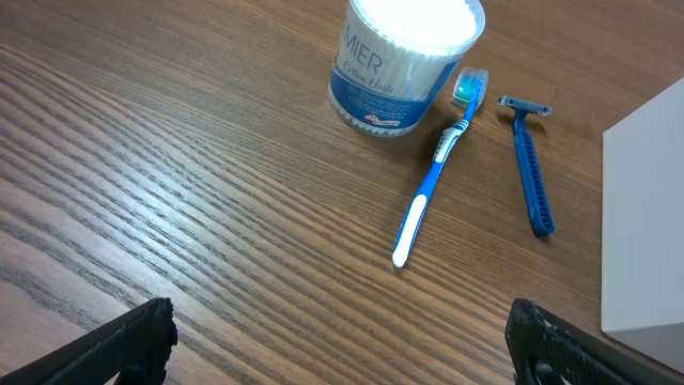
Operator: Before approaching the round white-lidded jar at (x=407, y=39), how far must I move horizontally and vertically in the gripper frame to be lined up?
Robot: right by 3.5 centimetres, up by 6.5 centimetres
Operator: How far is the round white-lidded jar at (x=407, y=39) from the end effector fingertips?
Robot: 15.0 centimetres
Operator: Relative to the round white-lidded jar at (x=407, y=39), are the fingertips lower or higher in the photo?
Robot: lower
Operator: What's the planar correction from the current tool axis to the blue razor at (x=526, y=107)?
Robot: right by 14.5 centimetres, up by 1.3 centimetres
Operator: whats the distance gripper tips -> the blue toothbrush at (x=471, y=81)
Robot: 24.8 centimetres
